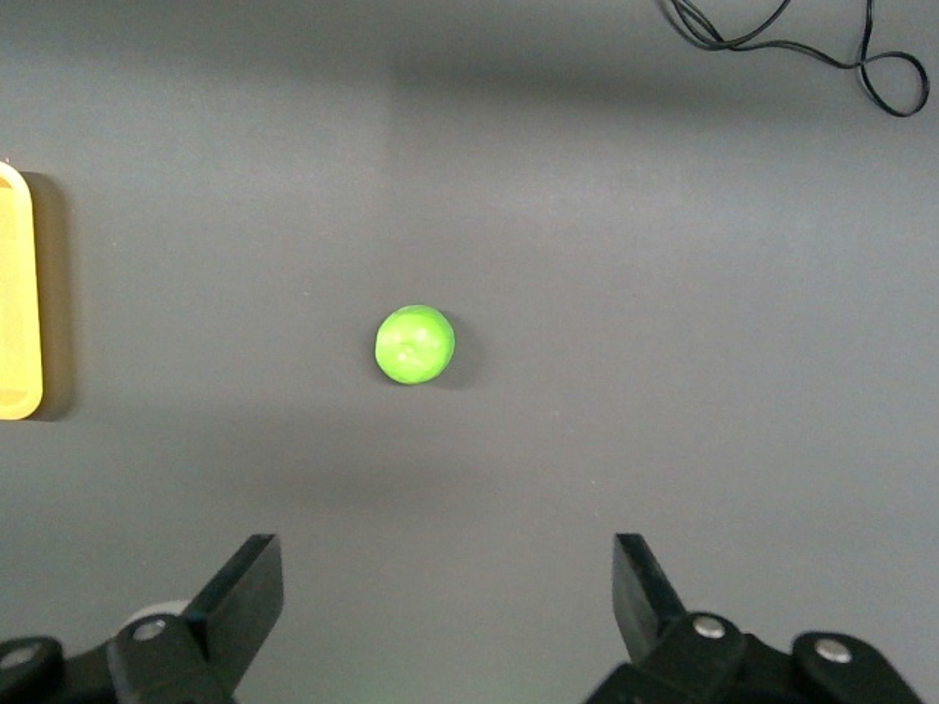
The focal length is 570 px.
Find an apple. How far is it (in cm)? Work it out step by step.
Location: (415, 343)
Opposite edges: (374, 345), (455, 345)
Apparent size = 455 − 374 = 81 px
Physical size ≈ 7.8 cm
Depth = focal length × physical size / apparent size = 570 × 7.8 / 81 = 54.9 cm
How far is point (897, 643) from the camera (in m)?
0.638
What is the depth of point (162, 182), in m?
0.584
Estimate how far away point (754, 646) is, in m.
0.106
